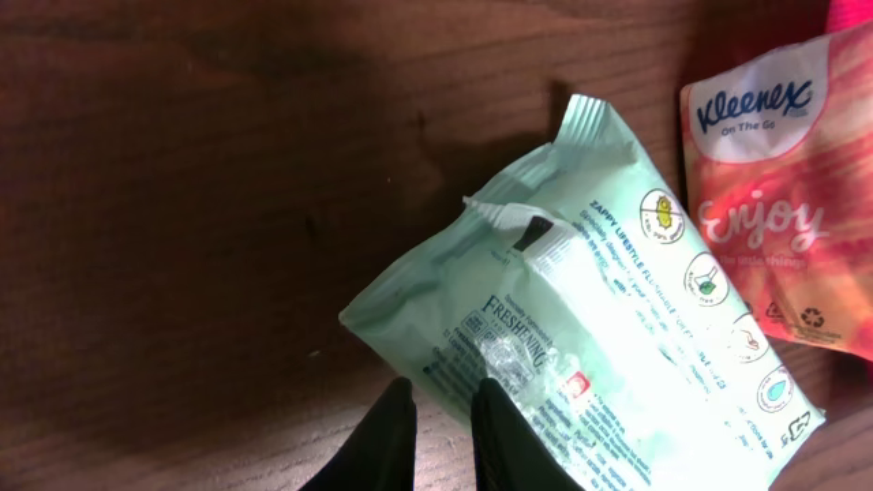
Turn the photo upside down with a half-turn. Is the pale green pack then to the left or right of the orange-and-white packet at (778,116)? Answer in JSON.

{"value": "right"}

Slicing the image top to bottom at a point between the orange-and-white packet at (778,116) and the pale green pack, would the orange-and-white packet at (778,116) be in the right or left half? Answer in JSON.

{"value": "right"}

